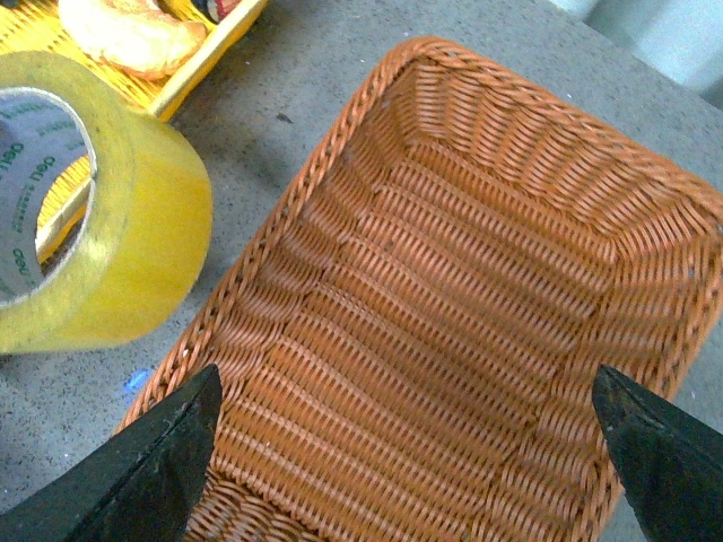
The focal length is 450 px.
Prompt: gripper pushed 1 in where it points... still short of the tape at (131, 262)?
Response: Yes.

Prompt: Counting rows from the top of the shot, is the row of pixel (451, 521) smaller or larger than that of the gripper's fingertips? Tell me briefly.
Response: The row number is larger for pixel (451, 521).

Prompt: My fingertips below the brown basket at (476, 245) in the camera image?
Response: Yes.

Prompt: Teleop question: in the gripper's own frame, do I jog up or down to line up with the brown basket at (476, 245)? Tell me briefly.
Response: Move down.

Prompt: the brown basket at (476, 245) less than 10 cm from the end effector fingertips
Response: No.

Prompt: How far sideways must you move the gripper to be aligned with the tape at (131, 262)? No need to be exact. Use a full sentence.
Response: In the left-right direction, the tape at (131, 262) is displaced from the claw by 0.09 m to the left.

